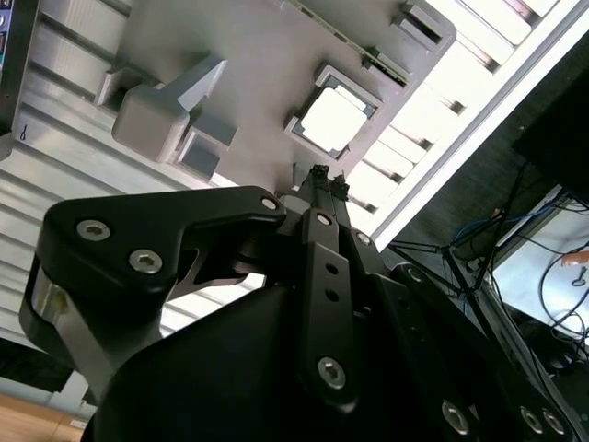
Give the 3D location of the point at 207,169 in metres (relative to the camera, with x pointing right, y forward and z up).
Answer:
(-0.072, 0.309, 0.042)

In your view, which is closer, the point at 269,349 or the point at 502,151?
the point at 269,349

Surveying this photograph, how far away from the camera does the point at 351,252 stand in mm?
117

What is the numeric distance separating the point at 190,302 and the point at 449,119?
342 millimetres

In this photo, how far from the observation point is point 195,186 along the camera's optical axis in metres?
0.36

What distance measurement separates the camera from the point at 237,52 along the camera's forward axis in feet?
0.93

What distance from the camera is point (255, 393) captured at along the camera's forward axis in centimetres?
6.2

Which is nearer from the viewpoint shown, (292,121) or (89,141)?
(292,121)

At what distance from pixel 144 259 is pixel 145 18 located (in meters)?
0.27

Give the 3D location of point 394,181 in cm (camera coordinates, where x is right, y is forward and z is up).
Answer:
(9.7, 35.1, 3.6)

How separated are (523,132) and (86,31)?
50.68 inches

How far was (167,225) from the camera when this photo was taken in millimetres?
86

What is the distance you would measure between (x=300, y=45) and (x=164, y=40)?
106 mm

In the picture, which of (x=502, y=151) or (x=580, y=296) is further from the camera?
(x=580, y=296)

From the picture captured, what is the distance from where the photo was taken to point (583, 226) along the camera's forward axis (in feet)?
3.98

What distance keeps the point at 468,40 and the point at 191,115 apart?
0.23m

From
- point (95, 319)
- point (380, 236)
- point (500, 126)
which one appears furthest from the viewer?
point (500, 126)

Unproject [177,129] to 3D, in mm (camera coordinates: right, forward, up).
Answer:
(-56, 176, 44)

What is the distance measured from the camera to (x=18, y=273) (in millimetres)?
417

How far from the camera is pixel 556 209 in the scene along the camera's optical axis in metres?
1.19

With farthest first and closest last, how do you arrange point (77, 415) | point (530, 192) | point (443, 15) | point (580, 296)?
1. point (580, 296)
2. point (530, 192)
3. point (77, 415)
4. point (443, 15)

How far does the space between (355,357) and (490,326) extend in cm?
112.4

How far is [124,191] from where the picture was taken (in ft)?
1.18
